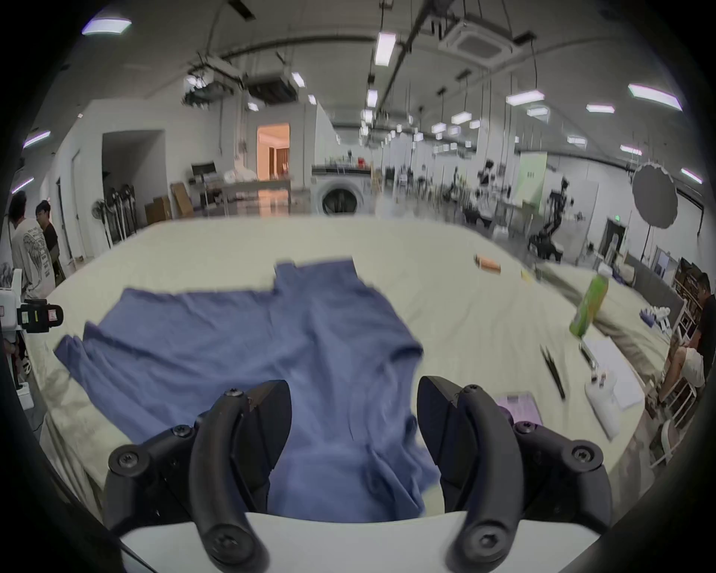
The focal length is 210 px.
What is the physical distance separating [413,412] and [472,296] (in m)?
0.323

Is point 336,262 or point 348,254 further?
point 348,254

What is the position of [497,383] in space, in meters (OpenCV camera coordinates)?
(0.198, 0.138, 0.240)

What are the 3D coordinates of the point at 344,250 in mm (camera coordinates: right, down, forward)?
(-42, -106, 612)

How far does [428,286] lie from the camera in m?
0.464

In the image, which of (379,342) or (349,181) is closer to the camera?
(379,342)

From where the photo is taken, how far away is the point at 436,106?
5.725 metres

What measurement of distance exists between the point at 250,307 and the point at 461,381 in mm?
370

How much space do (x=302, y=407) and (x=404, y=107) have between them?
29.597 ft

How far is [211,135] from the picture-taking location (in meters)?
4.299

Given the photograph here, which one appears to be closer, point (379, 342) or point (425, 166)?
point (379, 342)

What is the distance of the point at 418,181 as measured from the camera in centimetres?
716.7

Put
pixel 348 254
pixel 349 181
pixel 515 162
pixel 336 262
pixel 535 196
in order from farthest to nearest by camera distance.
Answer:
pixel 515 162, pixel 535 196, pixel 349 181, pixel 348 254, pixel 336 262

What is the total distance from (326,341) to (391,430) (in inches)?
6.26

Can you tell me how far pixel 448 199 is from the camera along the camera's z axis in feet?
24.201

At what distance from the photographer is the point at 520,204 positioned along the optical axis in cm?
362.2

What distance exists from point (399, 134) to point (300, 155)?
12.176 ft

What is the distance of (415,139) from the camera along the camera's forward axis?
252.44 inches

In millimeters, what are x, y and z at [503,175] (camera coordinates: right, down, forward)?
(4690, -3601, 5156)

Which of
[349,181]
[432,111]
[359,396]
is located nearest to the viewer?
[359,396]

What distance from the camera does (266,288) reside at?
0.417 metres

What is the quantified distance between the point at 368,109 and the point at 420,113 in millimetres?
1954

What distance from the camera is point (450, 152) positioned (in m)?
6.483
